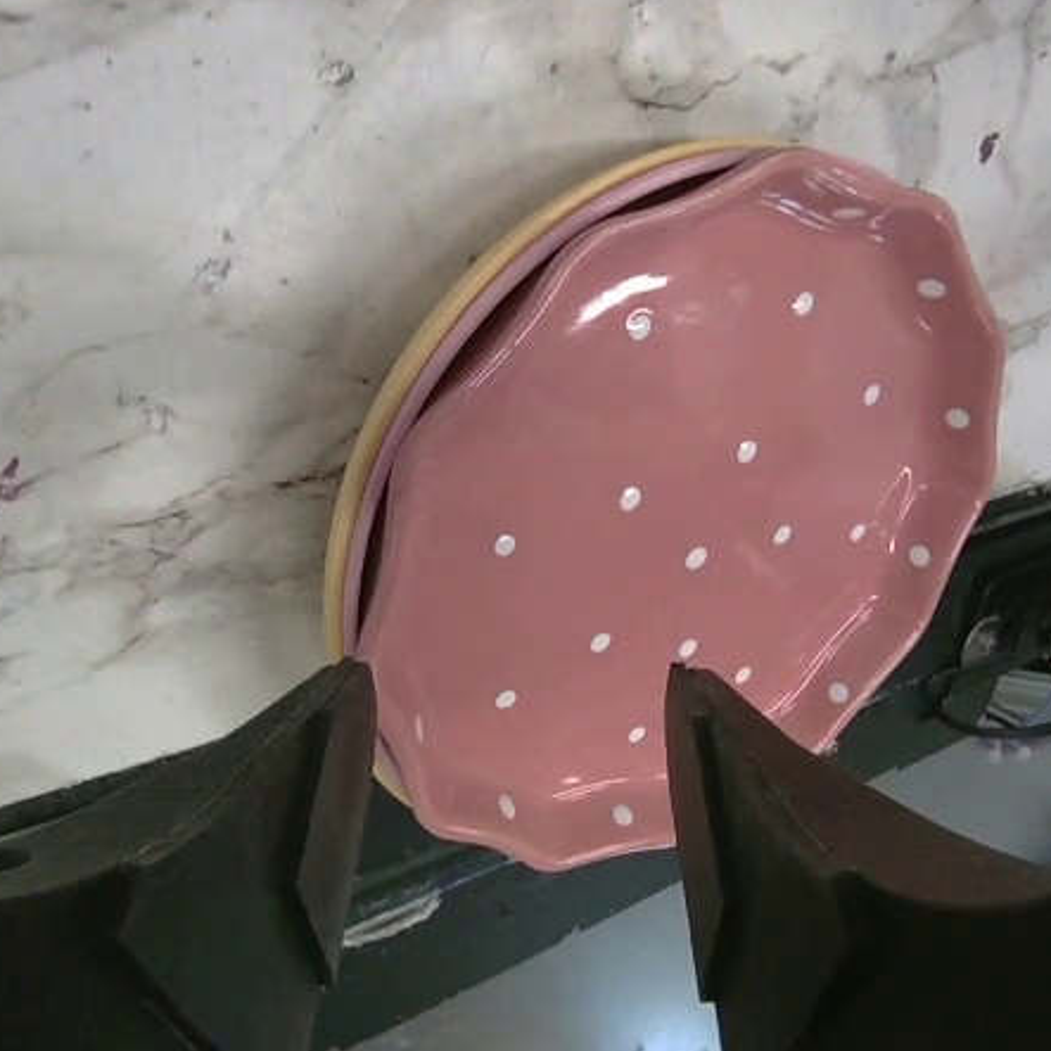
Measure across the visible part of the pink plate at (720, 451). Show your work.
Actual span ≈ 19.0 cm
Edges: (421, 814), (941, 202)
Span in pixels = sqrt((941 - 421)^2 + (814 - 202)^2) = 803 px
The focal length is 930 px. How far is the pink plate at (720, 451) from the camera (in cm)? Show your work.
Depth = focal length * actual span / span in pixels = 930 * 19.0 / 803 = 22.0 cm
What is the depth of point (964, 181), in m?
0.291
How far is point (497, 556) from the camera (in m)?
0.216
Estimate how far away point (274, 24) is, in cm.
16.5
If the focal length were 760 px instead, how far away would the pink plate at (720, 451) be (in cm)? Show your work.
Depth = focal length * actual span / span in pixels = 760 * 19.0 / 803 = 18.0 cm
